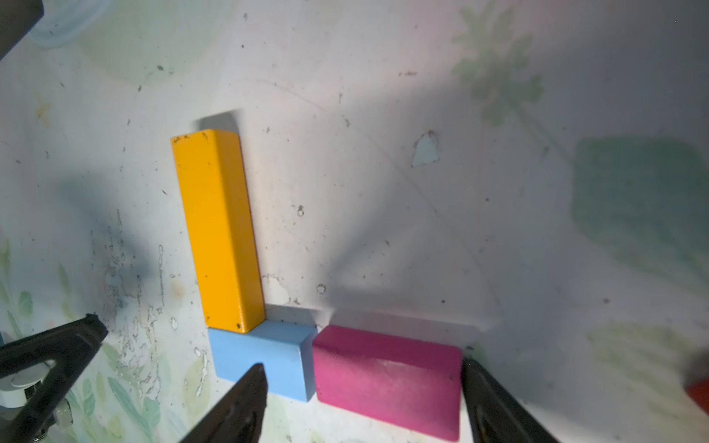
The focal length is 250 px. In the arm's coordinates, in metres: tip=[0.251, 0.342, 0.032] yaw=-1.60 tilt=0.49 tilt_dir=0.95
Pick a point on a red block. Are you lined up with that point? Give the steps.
Red block: pixel (387, 377)
Where the gripper would land: (362, 360)
Error right in the picture ≈ 0.010 m
Error up in the picture ≈ -0.004 m
Picture right, in the arm's axes = (cos(yaw), sin(yaw)) = (cos(-1.60), sin(-1.60)) = (-0.029, -1.000)
Picture up, in the arm's axes = (-sin(yaw), cos(yaw)) = (1.000, -0.029)
Move = error right × picture right + error up × picture up = 0.010 × (-0.029, -1.000) + (-0.004) × (1.000, -0.029) = (-0.004, -0.010) m
Goal = tip + move = (0.251, 0.342) + (-0.004, -0.010) = (0.247, 0.332) m
Length of the move = √((-0.004)² + (-0.010)²) = 0.011 m
Lined up (within 0.02 m)? 0.011 < 0.02, so yes
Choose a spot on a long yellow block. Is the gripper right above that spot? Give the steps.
Long yellow block: pixel (205, 151)
Where the gripper would land: (362, 360)
Error right in the picture ≈ -0.073 m
Error up in the picture ≈ 0.077 m
Picture right, in the arm's axes = (cos(yaw), sin(yaw)) = (cos(-1.60), sin(-1.60)) = (-0.029, -1.000)
Picture up, in the arm's axes = (-sin(yaw), cos(yaw)) = (1.000, -0.029)
Move = error right × picture right + error up × picture up = -0.073 × (-0.029, -1.000) + 0.077 × (1.000, -0.029) = (0.079, 0.071) m
Goal = tip + move = (0.251, 0.342) + (0.079, 0.071) = (0.330, 0.413) m
Length of the move = √(0.079² + 0.071²) = 0.106 m
Lined up (within 0.02 m)? 0.106 ≥ 0.02, so no
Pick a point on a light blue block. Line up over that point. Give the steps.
Light blue block: pixel (277, 345)
Where the gripper would land: (362, 360)
Error right in the picture ≈ -0.042 m
Error up in the picture ≈ -0.005 m (as if seen from straight overhead; perspective puts the point's pixel above the landing spot)
Picture right, in the arm's axes = (cos(yaw), sin(yaw)) = (cos(-1.60), sin(-1.60)) = (-0.029, -1.000)
Picture up, in the arm's axes = (-sin(yaw), cos(yaw)) = (1.000, -0.029)
Move = error right × picture right + error up × picture up = -0.042 × (-0.029, -1.000) + (-0.005) × (1.000, -0.029) = (-0.004, 0.042) m
Goal = tip + move = (0.251, 0.342) + (-0.004, 0.042) = (0.247, 0.384) m
Length of the move = √((-0.004)² + 0.042²) = 0.042 m
Lined up before moving (within 0.02 m)? 0.042 ≥ 0.02, so no
